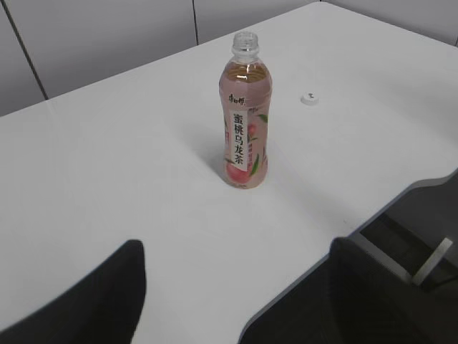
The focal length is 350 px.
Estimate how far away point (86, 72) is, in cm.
83.2
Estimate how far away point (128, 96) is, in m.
0.694
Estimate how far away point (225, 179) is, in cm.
51.6
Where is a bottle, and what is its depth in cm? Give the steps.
Position in the image: (245, 82)
Opposite edges: (223, 110), (268, 110)
Size in pixels = 268 - 223 = 45 px
Physical size: about 5.3 cm
Distance = focal length * physical size / size in pixels = 350 * 5.3 / 45 = 41.2 cm
